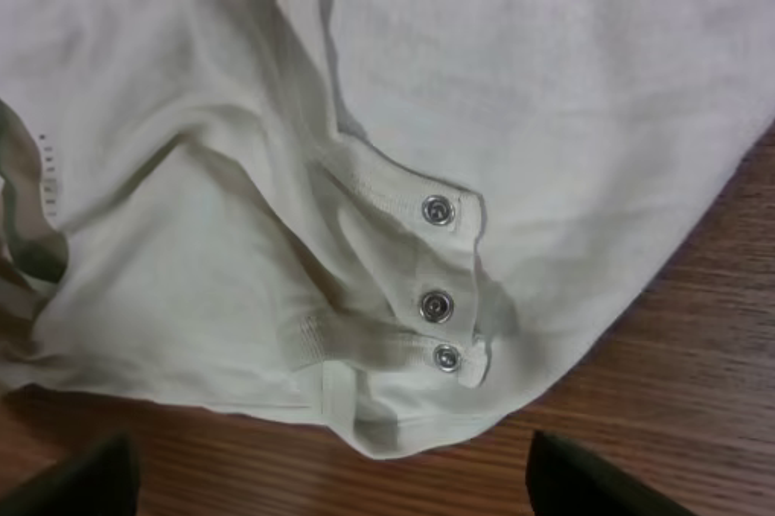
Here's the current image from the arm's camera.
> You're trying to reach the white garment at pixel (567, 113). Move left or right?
right
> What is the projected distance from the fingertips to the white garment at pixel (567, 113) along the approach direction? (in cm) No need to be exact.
6
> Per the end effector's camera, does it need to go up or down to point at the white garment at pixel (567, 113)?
up
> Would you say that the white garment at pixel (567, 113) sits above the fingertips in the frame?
yes
